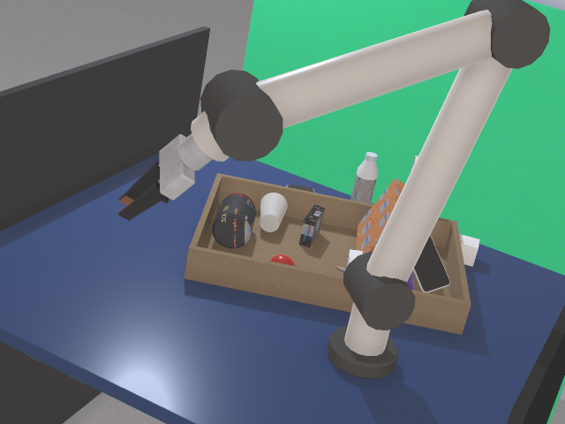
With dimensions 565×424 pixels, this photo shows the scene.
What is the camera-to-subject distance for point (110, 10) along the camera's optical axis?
6265 mm

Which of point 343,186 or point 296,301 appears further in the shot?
point 343,186

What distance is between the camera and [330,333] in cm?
197.9

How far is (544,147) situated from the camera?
261.9cm

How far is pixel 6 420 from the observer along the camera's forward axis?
2.401 m

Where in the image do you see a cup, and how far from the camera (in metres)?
(272, 211), 2.292 metres

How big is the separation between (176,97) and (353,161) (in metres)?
0.593

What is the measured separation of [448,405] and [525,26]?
0.712 m

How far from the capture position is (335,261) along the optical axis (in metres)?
2.251

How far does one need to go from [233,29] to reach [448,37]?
491.9cm

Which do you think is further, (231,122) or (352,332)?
(352,332)

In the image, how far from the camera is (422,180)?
172.7 cm

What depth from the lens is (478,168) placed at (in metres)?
2.722

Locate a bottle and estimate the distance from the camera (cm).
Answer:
(365, 179), 248.8 cm

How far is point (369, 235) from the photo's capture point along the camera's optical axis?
7.346ft

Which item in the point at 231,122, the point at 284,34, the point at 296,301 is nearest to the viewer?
the point at 231,122

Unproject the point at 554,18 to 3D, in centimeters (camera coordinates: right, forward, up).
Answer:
(69.7, 249.8, 49.6)

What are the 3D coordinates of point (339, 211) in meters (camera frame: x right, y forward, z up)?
(0.140, 2.395, 0.001)

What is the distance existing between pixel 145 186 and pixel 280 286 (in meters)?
0.533
